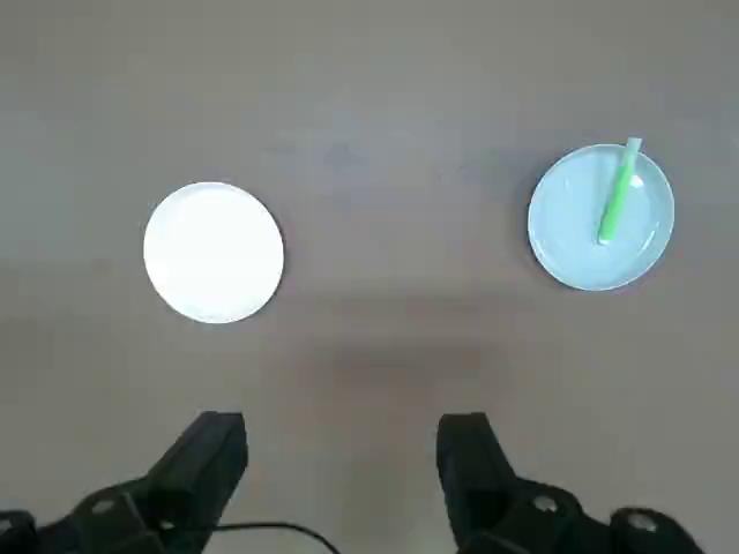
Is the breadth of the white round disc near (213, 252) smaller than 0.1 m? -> no
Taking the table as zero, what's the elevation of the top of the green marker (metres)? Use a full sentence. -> The top of the green marker is 0.021 m above the table.
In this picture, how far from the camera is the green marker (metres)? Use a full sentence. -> The green marker is at a depth of 0.556 m.
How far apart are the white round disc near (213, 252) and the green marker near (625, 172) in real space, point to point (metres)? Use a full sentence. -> The white round disc near (213, 252) and the green marker near (625, 172) sit about 0.536 m from each other.
